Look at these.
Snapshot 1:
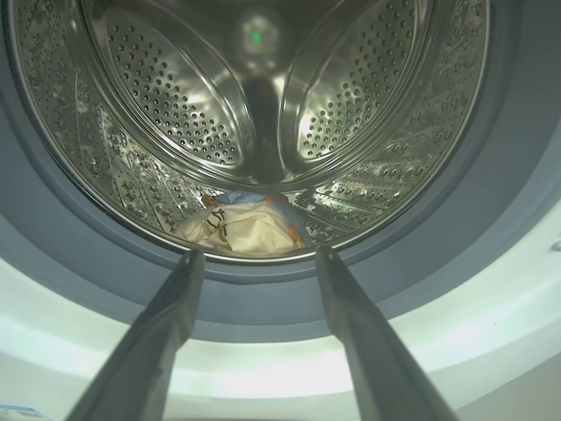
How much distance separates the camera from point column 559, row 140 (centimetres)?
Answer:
11.8 cm
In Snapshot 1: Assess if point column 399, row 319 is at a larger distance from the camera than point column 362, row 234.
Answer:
no
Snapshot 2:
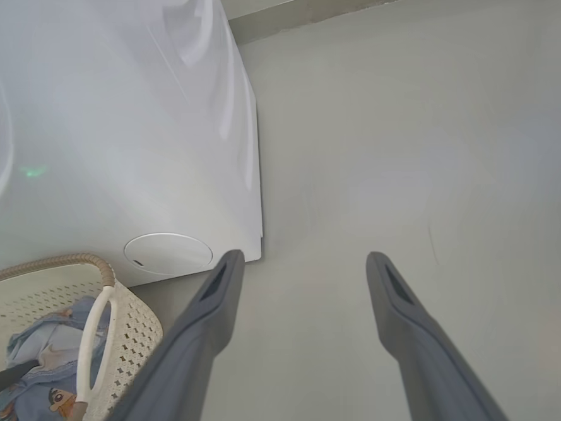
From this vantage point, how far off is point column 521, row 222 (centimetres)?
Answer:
36.5 cm
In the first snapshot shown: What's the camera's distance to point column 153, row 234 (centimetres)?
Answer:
25.9 cm
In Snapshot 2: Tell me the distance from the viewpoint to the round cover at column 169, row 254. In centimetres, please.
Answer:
39.5 cm
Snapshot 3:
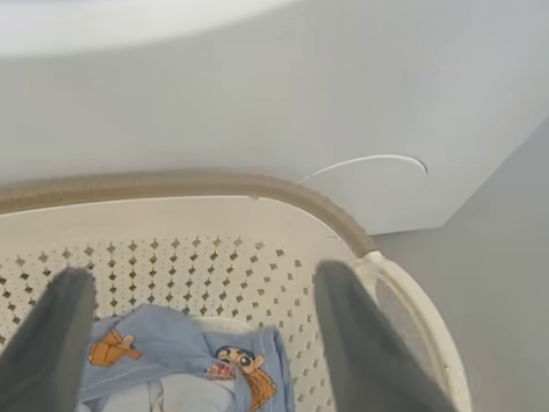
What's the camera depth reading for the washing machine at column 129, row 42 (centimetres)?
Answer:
22.5 cm
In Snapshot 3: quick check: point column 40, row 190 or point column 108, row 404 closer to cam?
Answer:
point column 40, row 190
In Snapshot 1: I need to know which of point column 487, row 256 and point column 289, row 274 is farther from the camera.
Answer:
point column 289, row 274
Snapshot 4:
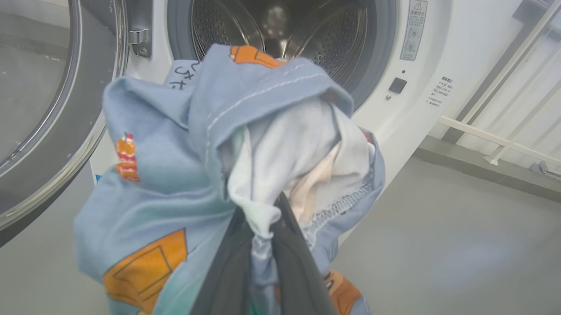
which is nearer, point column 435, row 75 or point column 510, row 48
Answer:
point column 435, row 75
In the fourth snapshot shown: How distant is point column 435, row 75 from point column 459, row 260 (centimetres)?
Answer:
70.2 cm
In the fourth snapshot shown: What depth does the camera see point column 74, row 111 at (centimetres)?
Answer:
22.4 cm
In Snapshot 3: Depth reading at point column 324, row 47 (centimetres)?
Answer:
25.2 cm
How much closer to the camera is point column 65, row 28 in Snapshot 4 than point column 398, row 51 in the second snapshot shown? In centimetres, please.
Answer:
43.6 cm
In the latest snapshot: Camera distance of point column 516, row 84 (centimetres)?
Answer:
122.9 cm
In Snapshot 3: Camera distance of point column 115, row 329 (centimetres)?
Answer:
36.8 cm
